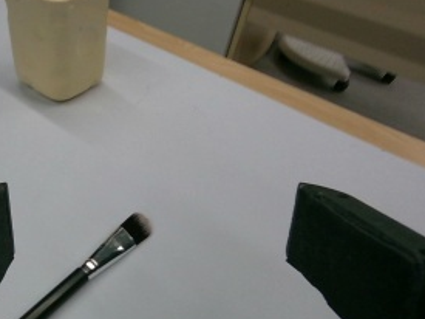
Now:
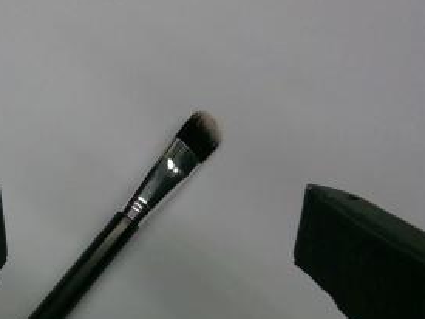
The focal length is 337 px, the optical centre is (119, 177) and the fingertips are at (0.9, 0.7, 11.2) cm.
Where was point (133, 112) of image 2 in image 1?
[94, 210]
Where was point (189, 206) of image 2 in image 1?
[128, 270]
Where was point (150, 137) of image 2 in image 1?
[102, 227]
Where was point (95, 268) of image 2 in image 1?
[54, 303]
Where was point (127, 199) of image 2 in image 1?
[83, 260]
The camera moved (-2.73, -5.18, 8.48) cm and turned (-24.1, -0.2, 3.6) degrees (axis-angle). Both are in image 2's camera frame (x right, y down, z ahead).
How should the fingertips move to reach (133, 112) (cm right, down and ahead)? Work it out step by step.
Match in image 1: (94, 210)
Lens distortion: small
Without the rotation = (94, 210) rotated by (24.1, 0.2, -3.6) degrees = (92, 66)
Parallax in y = 66 - 112 = -46 px
Pixels from centre = 66 - 177 = -111 px
Depth = (focal length * move down - pixels from centre * move ahead) / parallax = (337 * (-5.18) - (-111) * 8.48) / (-46) = (-1745.66 - (-941.28)) / (-46) = -804.38 / (-46) = 17.5 cm
Right of the camera = (x - centre x) * depth / focal length = (133 - 119) * 17.5 / 337 = 0.7 cm
Down from the camera = (y - centre y) * depth / focal length = (112 - 177) * 17.5 / 337 = -3.4 cm
Offset = (right, down, depth) - fingertips = (0.7, -3.4, 17.5) - (0.9, 0.7, 11.2) = (-0.2, -4.1, 6.3) cm
Between the fingers? no
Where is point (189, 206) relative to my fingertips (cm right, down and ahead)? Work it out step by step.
Match in image 1: (128, 270)
Lens distortion: small
Without the rotation = (128, 270) rotated by (24.1, 0.2, -3.6) degrees = (130, 125)
Parallax in y = 125 - 206 = -81 px
Pixels from centre = 125 - 177 = -52 px
Depth = (focal length * move down - pixels from centre * move ahead) / parallax = (337 * (-5.18) - (-52) * 8.48) / (-81) = (-1745.66 - (-440.96)) / (-81) = -1304.7 / (-81) = 16.1 cm
Right of the camera = (x - centre x) * depth / focal length = (189 - 119) * 16.1 / 337 = 3.3 cm
Down from the camera = (y - centre y) * depth / focal length = (206 - 177) * 16.1 / 337 = 1.4 cm
Offset = (right, down, depth) - fingertips = (3.3, 1.4, 16.1) - (0.9, 0.7, 11.2) = (2.4, 0.7, 4.9) cm
Between the fingers? no
